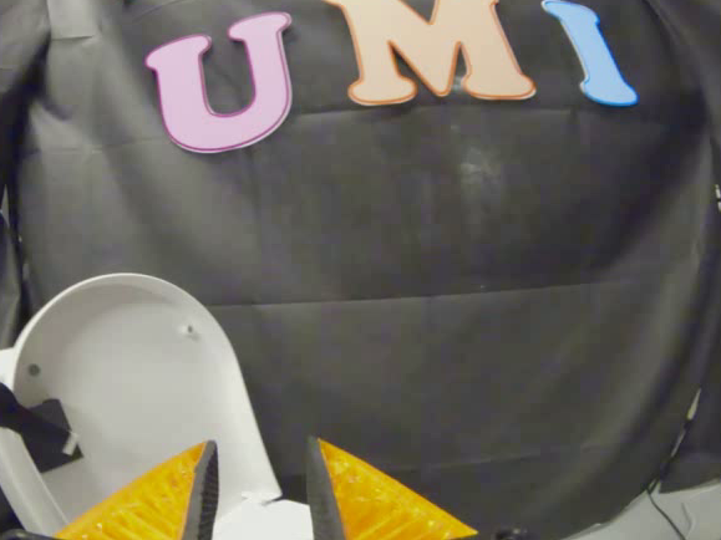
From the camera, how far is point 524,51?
62.2cm

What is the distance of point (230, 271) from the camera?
69.5 cm

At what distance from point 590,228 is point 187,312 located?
69.2cm

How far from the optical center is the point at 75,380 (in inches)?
11.42

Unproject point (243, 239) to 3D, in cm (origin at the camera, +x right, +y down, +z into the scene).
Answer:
(-20.2, -6.3, 69.1)

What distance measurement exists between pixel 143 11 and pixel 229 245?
65.5cm

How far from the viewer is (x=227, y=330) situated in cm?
70.2

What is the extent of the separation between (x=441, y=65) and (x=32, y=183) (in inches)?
33.33

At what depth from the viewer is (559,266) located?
68.3 centimetres

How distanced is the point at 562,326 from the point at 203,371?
0.618 m

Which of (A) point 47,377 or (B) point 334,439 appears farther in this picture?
(B) point 334,439

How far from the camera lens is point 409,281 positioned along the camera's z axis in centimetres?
69.2

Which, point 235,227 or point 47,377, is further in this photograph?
point 235,227

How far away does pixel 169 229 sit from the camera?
2.262 feet

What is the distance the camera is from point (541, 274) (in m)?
0.685

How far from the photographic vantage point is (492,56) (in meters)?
0.618

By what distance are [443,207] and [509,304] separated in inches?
8.81

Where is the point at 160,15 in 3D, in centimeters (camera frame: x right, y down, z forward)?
(-37.9, -64.2, 63.0)

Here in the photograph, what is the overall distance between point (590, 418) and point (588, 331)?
0.702 feet

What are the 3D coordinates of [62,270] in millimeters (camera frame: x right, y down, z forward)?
(-588, -6, 659)
